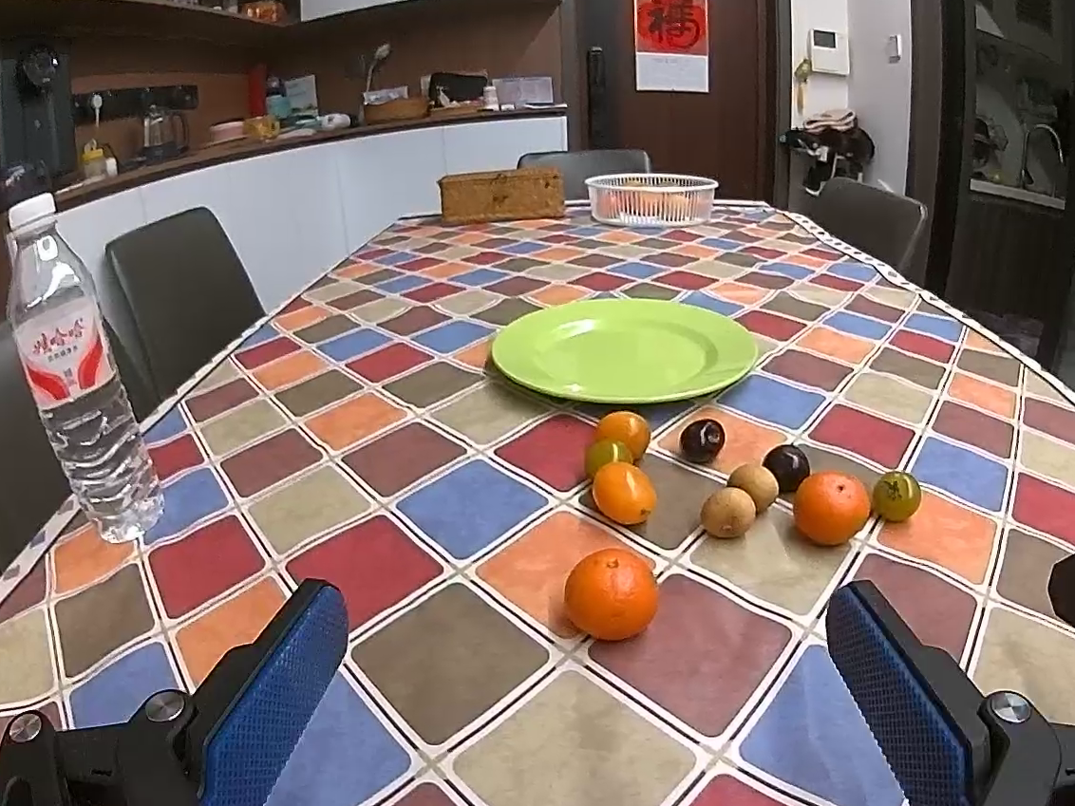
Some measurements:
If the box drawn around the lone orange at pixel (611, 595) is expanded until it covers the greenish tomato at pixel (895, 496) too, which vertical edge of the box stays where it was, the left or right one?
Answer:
left
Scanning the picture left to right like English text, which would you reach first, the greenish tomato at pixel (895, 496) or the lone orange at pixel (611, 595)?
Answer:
the lone orange
